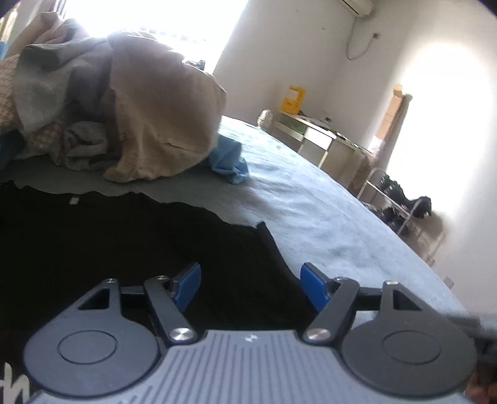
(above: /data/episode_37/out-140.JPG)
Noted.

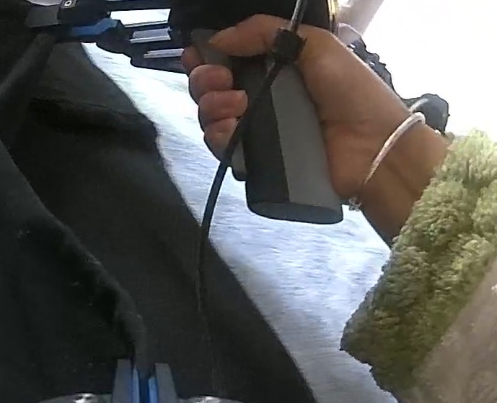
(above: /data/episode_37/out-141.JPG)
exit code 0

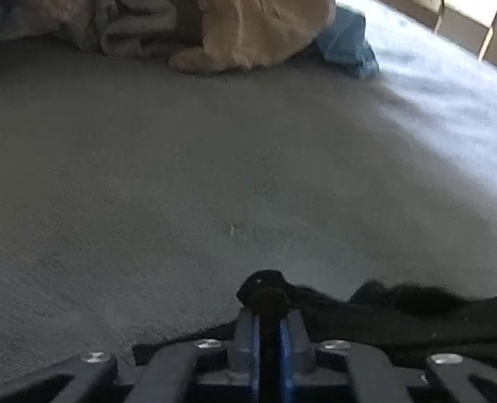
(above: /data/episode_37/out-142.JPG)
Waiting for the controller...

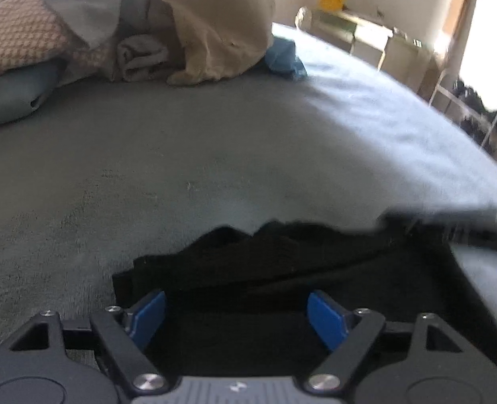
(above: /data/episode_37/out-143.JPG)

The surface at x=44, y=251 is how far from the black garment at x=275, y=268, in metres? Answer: 0.15
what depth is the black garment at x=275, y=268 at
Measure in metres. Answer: 0.17
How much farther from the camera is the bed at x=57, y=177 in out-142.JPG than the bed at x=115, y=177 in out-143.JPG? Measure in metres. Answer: 0.04
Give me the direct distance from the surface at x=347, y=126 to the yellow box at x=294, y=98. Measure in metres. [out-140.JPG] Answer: 0.57
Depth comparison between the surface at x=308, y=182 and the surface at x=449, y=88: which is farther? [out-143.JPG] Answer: surface at x=449, y=88
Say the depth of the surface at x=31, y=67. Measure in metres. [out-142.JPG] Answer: 0.39
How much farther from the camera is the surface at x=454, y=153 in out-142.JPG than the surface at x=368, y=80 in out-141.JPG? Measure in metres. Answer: 0.22
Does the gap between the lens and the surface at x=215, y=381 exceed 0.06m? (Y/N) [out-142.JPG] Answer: Y
